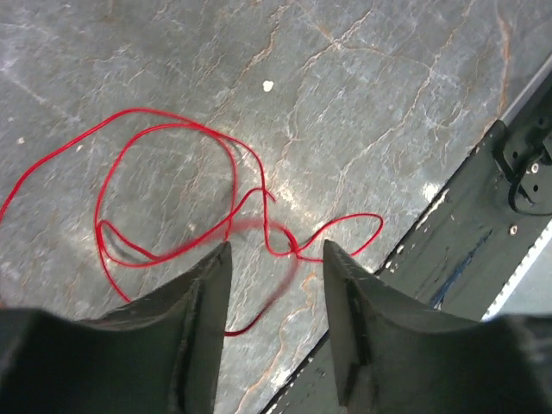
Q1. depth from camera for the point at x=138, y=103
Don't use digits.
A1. One hundred eighty-five millimetres.

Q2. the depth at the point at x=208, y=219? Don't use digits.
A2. Two hundred six millimetres.

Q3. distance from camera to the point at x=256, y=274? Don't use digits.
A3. Two hundred twenty millimetres.

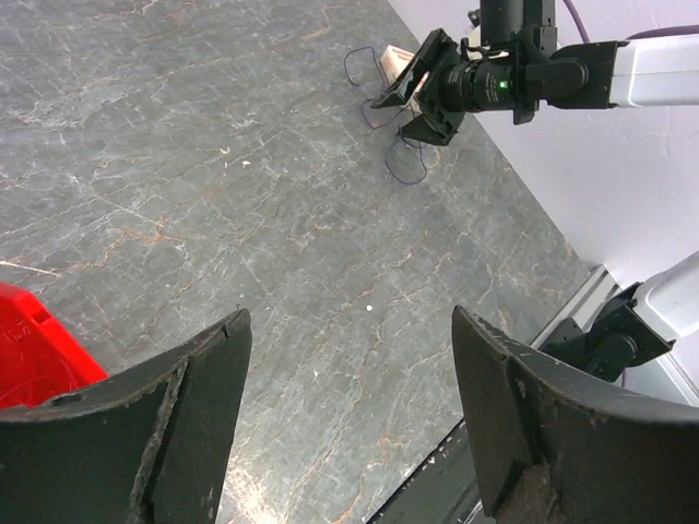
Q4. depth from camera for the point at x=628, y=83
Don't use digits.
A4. Three hundred seventy-three millimetres.

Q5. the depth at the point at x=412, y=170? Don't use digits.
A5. Six hundred four millimetres.

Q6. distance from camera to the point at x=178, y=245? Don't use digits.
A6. Three hundred seventy-six millimetres.

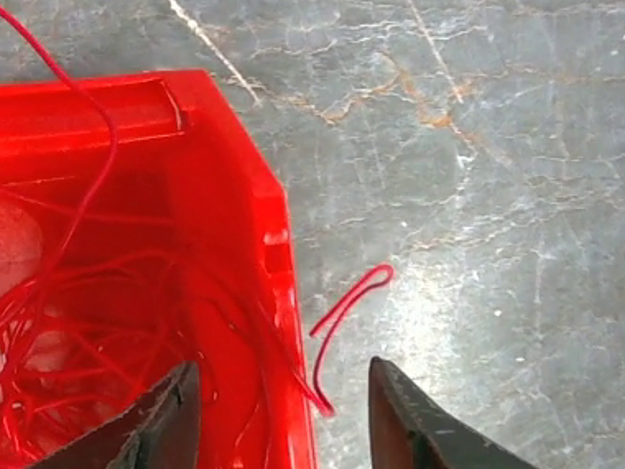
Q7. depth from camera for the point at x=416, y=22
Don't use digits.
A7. Two hundred sixty-five millimetres.

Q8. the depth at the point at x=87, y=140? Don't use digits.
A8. One hundred seventy millimetres.

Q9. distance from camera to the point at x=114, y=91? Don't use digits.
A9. One hundred seventy-nine millimetres.

